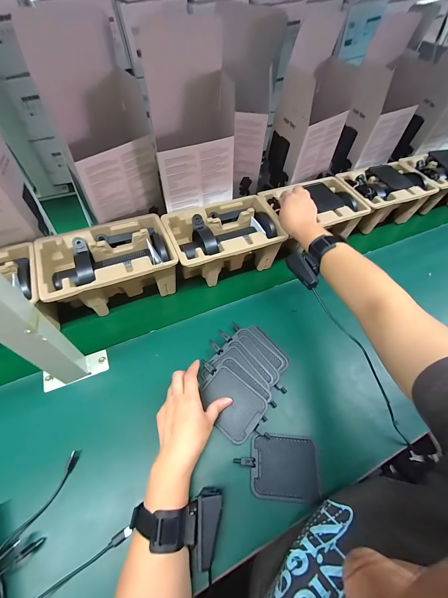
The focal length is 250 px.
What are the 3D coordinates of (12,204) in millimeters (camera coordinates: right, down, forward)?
(-339, -151, 403)

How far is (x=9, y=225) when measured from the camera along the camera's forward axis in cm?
42.1

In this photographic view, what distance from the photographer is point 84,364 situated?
416mm

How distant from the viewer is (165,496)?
0.293 meters

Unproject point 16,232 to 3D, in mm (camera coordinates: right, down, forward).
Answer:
(-356, -114, 431)

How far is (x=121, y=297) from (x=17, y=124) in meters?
0.469

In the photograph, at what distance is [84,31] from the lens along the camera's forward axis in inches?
15.75

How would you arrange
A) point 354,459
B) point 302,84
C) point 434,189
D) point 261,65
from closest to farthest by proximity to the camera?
point 354,459, point 302,84, point 261,65, point 434,189

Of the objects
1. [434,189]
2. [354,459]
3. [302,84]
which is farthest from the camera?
[434,189]

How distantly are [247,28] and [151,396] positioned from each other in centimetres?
77.3

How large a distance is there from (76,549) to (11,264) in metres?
0.423

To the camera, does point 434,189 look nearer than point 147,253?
No

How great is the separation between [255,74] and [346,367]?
673 millimetres

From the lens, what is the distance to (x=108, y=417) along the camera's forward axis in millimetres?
396

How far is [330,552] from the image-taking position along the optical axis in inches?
9.87

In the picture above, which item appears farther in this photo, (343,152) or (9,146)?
(343,152)

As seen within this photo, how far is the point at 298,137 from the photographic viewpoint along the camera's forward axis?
55.4cm

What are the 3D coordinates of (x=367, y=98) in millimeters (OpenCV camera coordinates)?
(337, -470, 589)

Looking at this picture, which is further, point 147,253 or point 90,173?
point 147,253

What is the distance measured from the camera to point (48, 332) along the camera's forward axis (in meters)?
0.325

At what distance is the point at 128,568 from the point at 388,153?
1.025 m

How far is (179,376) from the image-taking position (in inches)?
15.33

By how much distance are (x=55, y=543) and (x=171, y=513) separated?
167mm
